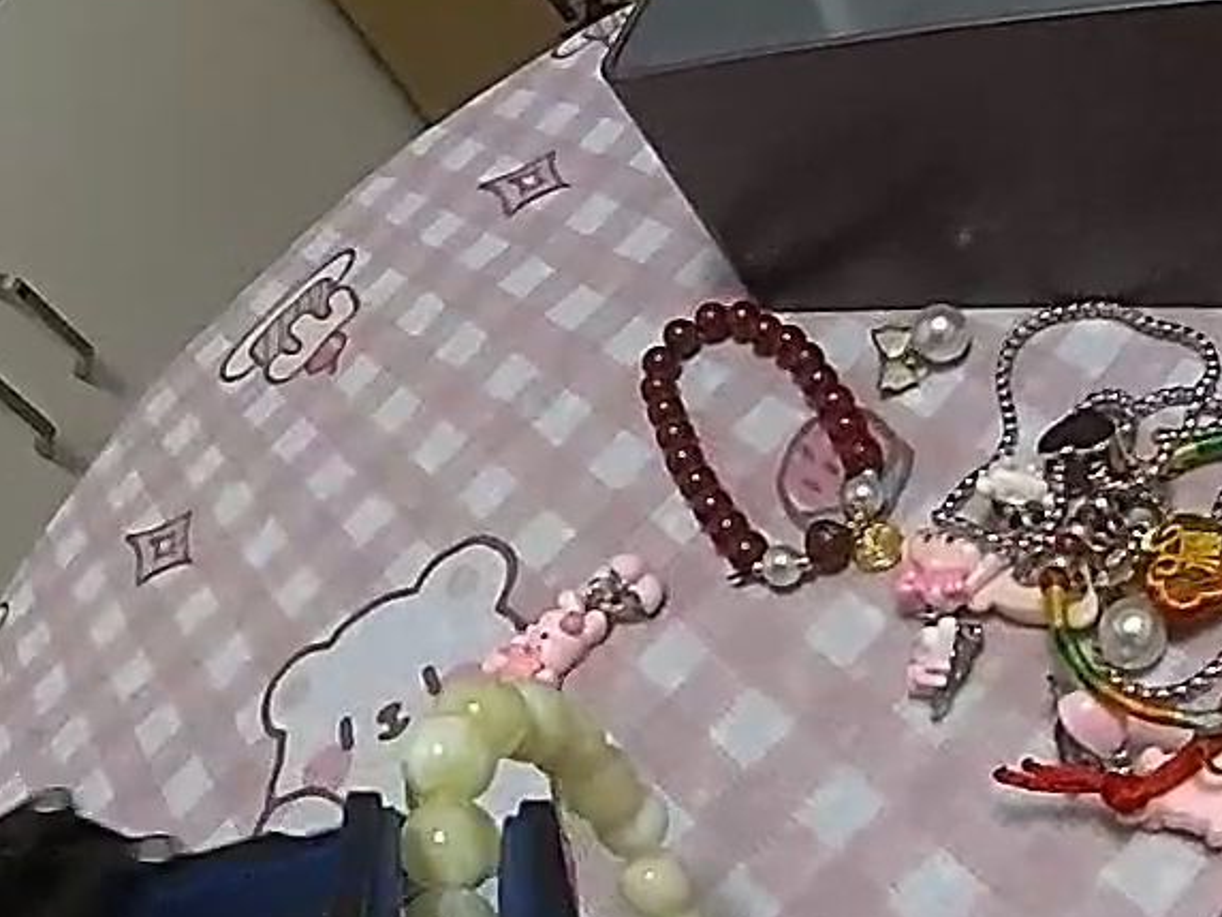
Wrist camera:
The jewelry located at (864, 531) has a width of 4 centimetres.
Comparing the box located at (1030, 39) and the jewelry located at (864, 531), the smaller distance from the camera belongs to the box.
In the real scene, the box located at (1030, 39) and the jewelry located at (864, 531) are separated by 9 centimetres, point to point.
